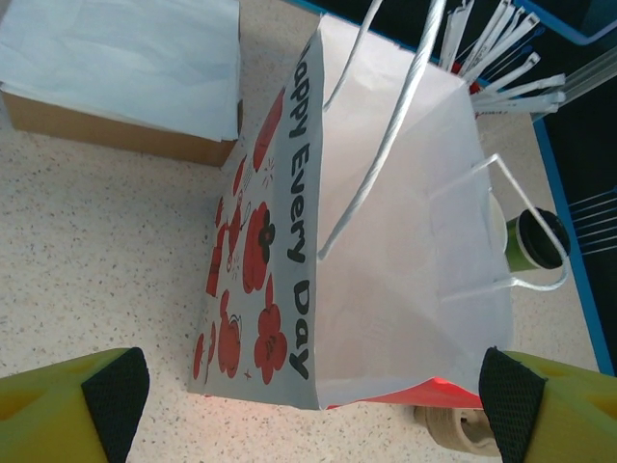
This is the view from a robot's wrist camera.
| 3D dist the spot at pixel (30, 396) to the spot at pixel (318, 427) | 0.384 m |
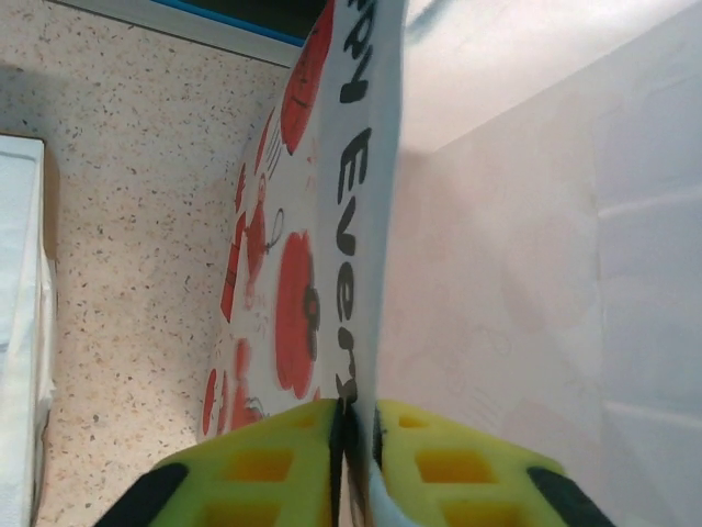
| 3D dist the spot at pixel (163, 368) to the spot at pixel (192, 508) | 0.264 m |
